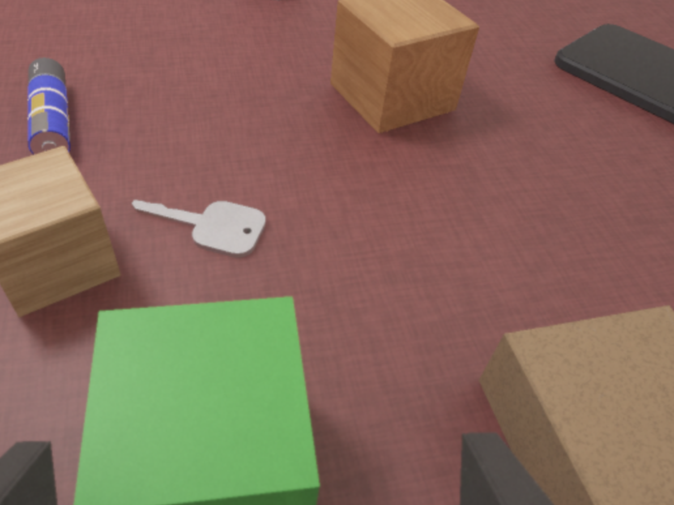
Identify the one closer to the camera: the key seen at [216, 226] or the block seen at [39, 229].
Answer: block
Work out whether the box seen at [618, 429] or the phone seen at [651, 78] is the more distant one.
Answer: phone
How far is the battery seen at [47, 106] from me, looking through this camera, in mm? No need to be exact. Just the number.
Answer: 269
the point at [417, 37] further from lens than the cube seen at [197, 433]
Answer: Yes
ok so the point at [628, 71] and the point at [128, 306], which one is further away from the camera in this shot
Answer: point at [628, 71]
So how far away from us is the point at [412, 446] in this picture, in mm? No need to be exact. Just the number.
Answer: 193
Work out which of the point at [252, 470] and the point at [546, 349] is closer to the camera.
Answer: point at [252, 470]
